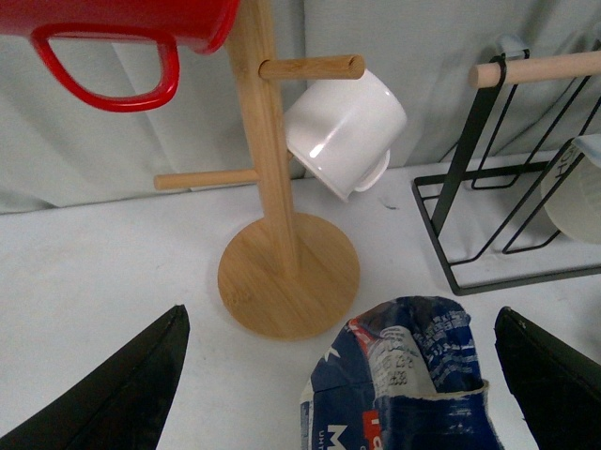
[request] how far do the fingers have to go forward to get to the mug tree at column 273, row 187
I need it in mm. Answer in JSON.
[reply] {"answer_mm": 135}
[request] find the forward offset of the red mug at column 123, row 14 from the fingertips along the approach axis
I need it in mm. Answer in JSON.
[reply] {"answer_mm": 52}
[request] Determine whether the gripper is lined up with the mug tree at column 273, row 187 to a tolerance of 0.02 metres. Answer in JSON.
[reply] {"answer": false}
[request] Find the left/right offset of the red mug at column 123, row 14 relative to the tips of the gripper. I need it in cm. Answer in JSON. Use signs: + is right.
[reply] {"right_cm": -6.2}
